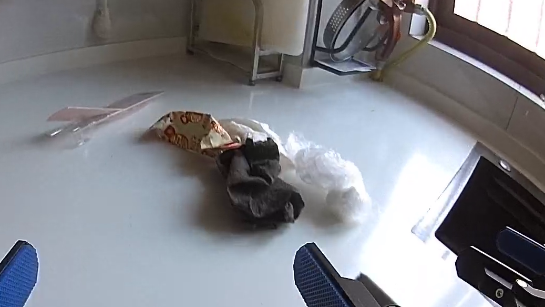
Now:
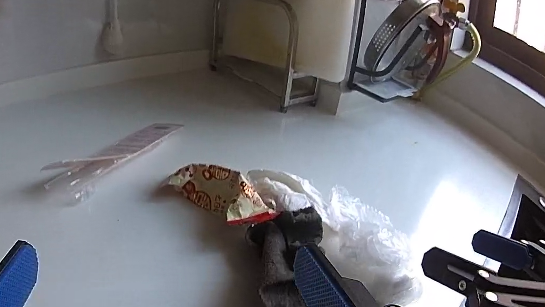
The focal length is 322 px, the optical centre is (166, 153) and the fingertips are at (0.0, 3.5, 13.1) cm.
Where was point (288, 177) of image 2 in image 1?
[251, 122]
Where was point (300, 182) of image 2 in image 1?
[261, 125]
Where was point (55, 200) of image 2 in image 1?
[57, 145]
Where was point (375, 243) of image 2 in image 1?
[323, 161]
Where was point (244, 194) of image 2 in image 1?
[214, 129]
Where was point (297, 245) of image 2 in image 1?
[258, 167]
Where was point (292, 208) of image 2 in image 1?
[254, 140]
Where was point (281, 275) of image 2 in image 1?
[245, 178]
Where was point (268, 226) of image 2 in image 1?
[234, 152]
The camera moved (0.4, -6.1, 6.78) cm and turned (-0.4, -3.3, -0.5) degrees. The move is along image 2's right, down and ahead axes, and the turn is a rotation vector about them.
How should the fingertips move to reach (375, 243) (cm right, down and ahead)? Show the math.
Same point in image 1: (323, 161)
Lens distortion: too large to triangulate
Estimated depth ≈ 20.1 cm
Right of the camera ≈ 15.9 cm
Down from the camera ≈ 6.8 cm
From the fingertips = (right, down, depth) − fingertips = (15.9, 6.8, 20.1) − (0.0, 3.5, 13.1) = (15.9, 3.3, 7.0) cm
Is that point where the fingertips would close? no
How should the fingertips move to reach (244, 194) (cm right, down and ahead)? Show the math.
Same point in image 1: (214, 129)
Lens distortion: small
With the camera's turn undone = (214, 129) rotated by (0.4, 3.3, 0.5) degrees = (233, 127)
Shift in y = 127 − 194 = -67 px
Pixels from centre = 127 − 153 = -26 px
Depth = (focal length × move down − pixels from centre × move ahead) / shift = (322 × (-6.1) − (-26) × 6.78) / (-67) = (-1964.2 − (-176.28)) / (-67) = -1787.92 / (-67) = 26.7 cm
Right of the camera ≈ 6.6 cm
Down from the camera ≈ 3.4 cm
From the fingertips = (right, down, depth) − fingertips = (6.6, 3.4, 26.7) − (0.0, 3.5, 13.1) = (6.6, -0.1, 13.6) cm
Is that point where the fingertips would close? no
